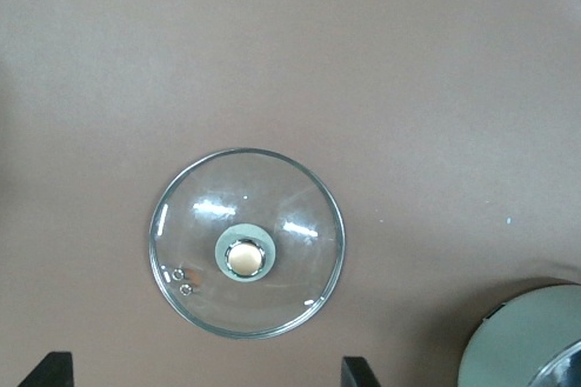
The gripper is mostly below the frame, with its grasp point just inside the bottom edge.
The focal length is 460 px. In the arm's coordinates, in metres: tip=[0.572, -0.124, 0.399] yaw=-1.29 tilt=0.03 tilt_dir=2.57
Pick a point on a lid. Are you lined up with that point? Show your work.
Lid: at (247, 238)
Spot straight below the gripper: (235, 227)
Error right in the image: about 0.013 m
Error up in the image: about -0.011 m
Image right, in the arm's axes = (cos(yaw), sin(yaw)) = (cos(-1.29), sin(-1.29)) = (0.277, -0.961)
Image up, in the arm's axes = (-sin(yaw), cos(yaw)) = (0.961, 0.277)
Move = error right * image right + error up * image up = 0.013 * (0.277, -0.961) + (-0.011) * (0.961, 0.277) = (-0.007, -0.016) m
Goal = tip + move = (0.572, -0.124) + (-0.007, -0.016) = (0.565, -0.140) m
Length of the move = sqrt((-0.007)^2 + (-0.016)^2) = 0.017 m
Lined up (within 0.02 m)? 0.017 < 0.02, so yes
